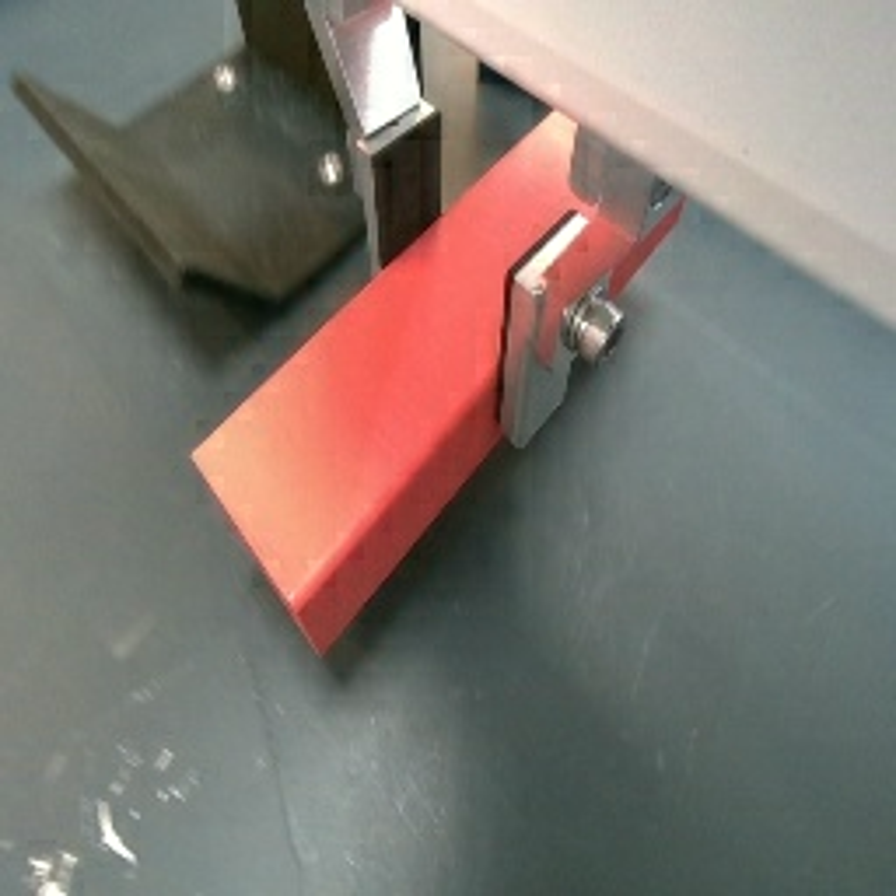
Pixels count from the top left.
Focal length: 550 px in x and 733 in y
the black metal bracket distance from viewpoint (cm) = 22.4
